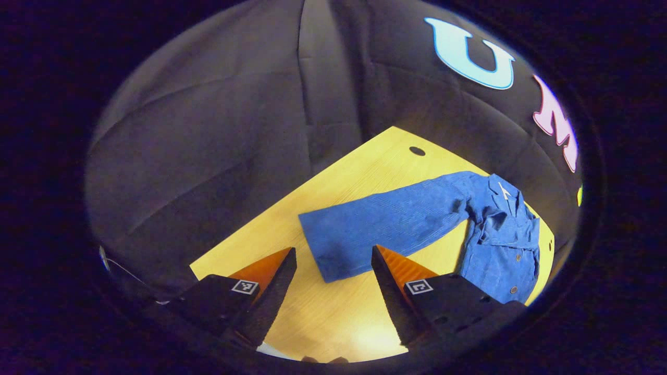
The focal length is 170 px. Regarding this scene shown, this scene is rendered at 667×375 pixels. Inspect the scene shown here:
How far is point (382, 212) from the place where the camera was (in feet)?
0.941

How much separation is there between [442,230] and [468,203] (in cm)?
12.8

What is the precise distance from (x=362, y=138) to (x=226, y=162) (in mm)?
605

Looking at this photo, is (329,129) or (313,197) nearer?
(313,197)

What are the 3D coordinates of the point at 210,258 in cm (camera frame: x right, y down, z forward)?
(-19.7, 12.2, 19.4)

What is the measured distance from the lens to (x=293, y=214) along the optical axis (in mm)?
277

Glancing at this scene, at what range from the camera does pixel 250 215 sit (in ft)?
2.316

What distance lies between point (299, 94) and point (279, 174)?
38.2 cm

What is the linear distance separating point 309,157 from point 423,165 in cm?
48.8

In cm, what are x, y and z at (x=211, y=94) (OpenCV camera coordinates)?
(-35.7, -32.4, 30.3)

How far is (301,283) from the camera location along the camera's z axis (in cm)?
18.9

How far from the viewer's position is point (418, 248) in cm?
23.2

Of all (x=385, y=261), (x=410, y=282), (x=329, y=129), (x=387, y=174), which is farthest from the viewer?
(x=329, y=129)

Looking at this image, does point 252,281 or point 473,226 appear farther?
point 473,226

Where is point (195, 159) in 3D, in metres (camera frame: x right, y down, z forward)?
(-0.448, -0.119, 0.395)

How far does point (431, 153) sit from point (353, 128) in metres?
0.371

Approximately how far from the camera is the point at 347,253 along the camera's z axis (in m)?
0.227

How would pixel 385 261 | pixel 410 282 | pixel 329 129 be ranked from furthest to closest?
pixel 329 129, pixel 385 261, pixel 410 282

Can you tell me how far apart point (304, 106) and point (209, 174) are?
0.444 metres

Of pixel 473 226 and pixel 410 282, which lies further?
pixel 473 226

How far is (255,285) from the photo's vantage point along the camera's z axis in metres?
0.072

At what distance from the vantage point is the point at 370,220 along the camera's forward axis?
10.79 inches

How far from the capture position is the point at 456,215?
0.910 feet
